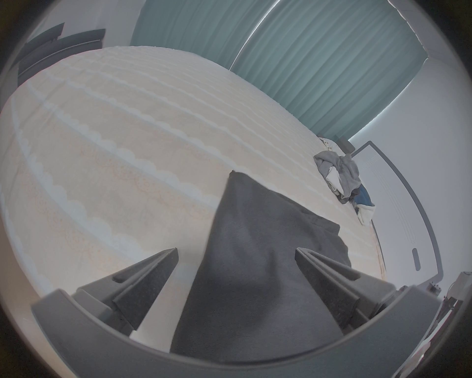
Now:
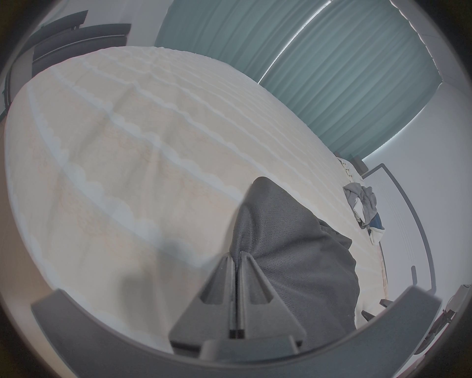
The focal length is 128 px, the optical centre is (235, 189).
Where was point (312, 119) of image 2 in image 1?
[289, 101]
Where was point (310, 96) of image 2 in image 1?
[284, 77]
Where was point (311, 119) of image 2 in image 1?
[288, 101]
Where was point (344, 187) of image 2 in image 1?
[315, 157]
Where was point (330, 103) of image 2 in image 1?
[306, 83]
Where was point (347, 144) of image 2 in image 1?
[330, 125]
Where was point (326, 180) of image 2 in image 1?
[275, 139]
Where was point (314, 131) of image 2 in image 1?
[293, 113]
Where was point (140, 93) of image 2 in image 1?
[68, 84]
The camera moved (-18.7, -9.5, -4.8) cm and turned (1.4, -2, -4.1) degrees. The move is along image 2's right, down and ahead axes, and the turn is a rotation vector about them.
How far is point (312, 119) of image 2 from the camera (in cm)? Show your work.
Match in image 1: (289, 101)
Lens distortion: too large to triangulate
Depth ~ 127.1 cm
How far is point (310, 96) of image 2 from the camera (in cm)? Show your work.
Match in image 1: (284, 77)
Lens distortion: too large to triangulate
Depth ~ 110.1 cm
